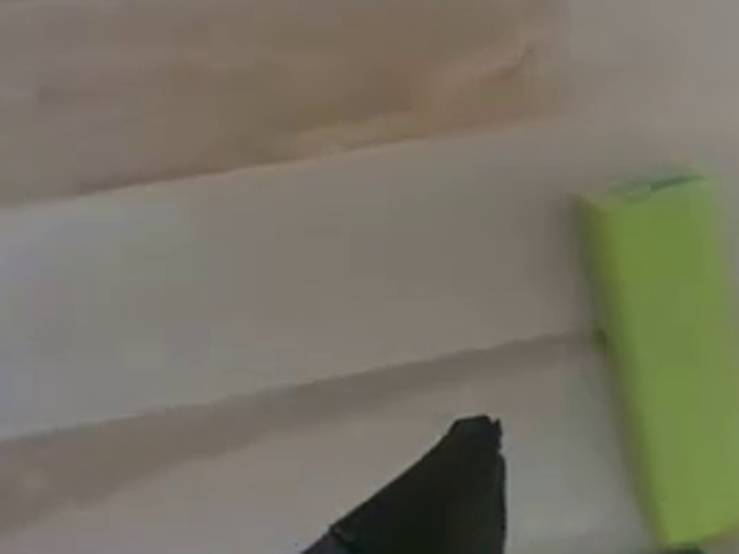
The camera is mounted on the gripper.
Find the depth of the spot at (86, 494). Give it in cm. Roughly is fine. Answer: It's roughly 19 centimeters from the lens.
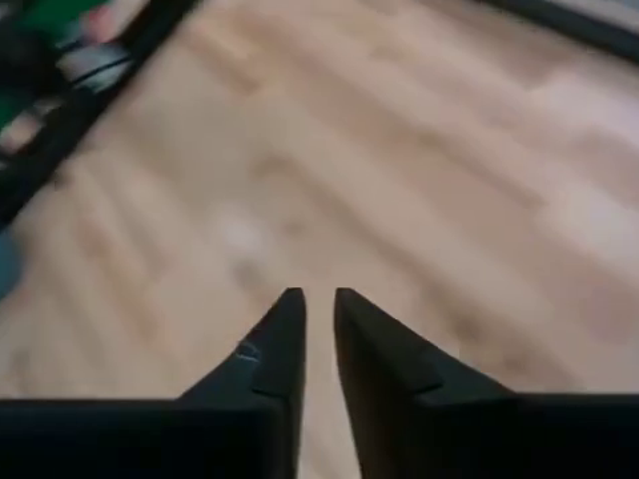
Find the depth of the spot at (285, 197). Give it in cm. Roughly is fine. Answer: It's roughly 44 centimeters from the lens.
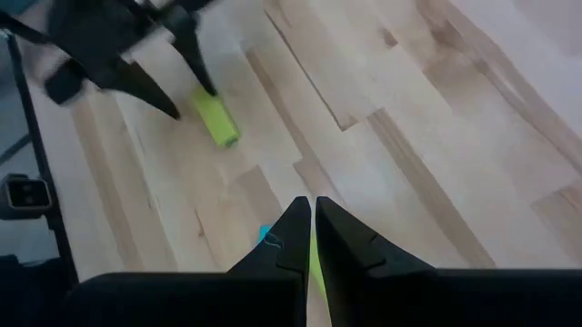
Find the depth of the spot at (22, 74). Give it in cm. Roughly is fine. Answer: It's roughly 46 centimeters from the lens.
